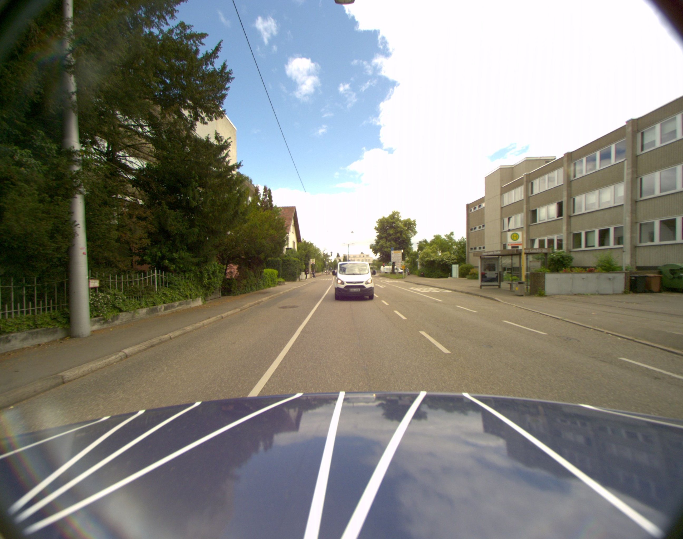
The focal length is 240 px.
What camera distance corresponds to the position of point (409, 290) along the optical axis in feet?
55.4

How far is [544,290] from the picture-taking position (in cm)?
1186

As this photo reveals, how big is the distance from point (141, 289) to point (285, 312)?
15.3 feet

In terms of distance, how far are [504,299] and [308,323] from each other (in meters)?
9.62

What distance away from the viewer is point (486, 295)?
13041 millimetres

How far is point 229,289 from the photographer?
517 inches

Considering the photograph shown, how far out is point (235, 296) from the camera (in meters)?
13.4

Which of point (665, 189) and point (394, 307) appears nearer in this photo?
point (394, 307)

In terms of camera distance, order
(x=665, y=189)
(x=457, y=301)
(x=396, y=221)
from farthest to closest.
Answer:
(x=396, y=221), (x=665, y=189), (x=457, y=301)

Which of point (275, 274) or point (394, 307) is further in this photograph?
point (275, 274)

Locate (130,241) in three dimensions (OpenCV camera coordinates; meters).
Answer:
(-5.84, -0.85, 6.59)

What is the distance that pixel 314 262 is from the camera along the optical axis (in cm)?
4385

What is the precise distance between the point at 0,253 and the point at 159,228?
12.9 feet

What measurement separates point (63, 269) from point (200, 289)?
5.34m

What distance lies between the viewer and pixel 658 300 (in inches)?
364

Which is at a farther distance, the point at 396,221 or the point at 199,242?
the point at 396,221

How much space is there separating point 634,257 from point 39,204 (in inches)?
1161

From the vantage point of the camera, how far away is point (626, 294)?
35.8 ft

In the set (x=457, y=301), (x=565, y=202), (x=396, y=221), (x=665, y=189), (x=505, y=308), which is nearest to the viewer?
(x=505, y=308)

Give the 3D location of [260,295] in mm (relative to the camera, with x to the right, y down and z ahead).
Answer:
(-4989, 1444, 14547)

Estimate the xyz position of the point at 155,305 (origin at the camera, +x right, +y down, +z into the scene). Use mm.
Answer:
(-6108, 1070, 7810)

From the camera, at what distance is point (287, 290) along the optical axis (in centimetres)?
1869

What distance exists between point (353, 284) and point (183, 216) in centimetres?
783
